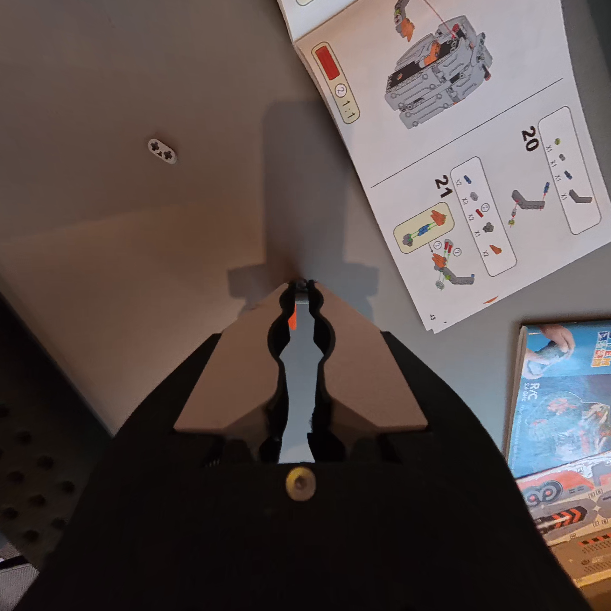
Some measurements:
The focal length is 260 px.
Operator: Please give distance of the surface at (457, 196) from the surface at (533, 498). Report lengths in inches.
Robot: 9.2
Operator: what is the distance from camera to the surface at (109, 71) minus the distance to the surface at (222, 521)
Report lengths in inches.
Robot: 3.7
Operator: Depth estimate for the surface at (457, 196), please. Report lengths in inches.
Robot: 6.0
Operator: Tell which is farther away: the surface at (533, 498) or the surface at (375, 109).
Robot: surface at (533, 498)
Operator: Estimate how far from the lens the surface at (185, 117) is. Report lengths in inches.
Robot: 5.6
